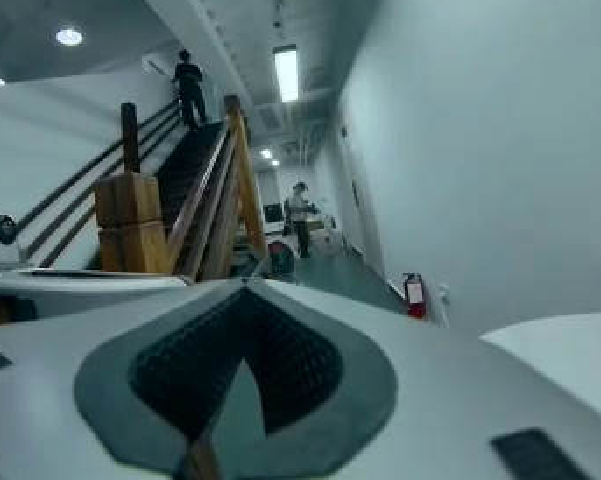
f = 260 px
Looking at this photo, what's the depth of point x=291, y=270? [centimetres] 434.2 centimetres
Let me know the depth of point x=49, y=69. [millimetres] 3638 millimetres
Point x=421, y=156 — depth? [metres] 1.471 metres
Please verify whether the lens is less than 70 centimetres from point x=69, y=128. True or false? False
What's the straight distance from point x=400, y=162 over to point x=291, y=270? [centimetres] 285.9 centimetres
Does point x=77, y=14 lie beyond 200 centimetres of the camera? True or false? True
